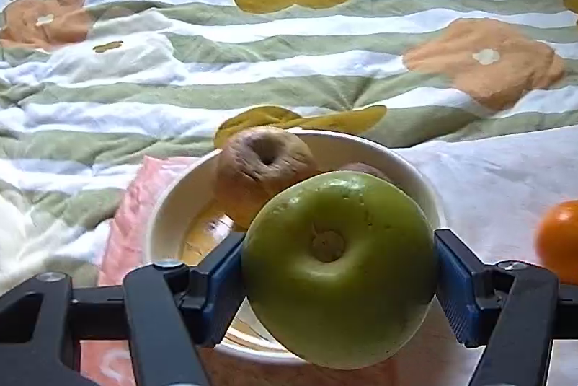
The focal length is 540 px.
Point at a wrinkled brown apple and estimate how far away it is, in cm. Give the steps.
Position in the image: (262, 161)
Edges: (216, 199), (298, 135)
Size in the image = sqrt((298 - 216)^2 + (199 - 135)^2) = 104 px
True size ≈ 7.0 cm
Distance from the camera = focal length * true size / size in the image = 540 * 7.0 / 104 = 36.3 cm
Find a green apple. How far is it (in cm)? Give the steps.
Position in the image: (338, 259)
Edges: (272, 197), (411, 336)
Size in the image = sqrt((411 - 272)^2 + (336 - 197)^2) = 197 px
True size ≈ 4.7 cm
Distance from the camera = focal length * true size / size in the image = 540 * 4.7 / 197 = 12.9 cm
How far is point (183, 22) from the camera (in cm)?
103.7
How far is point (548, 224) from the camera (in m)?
0.332
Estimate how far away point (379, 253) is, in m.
0.117
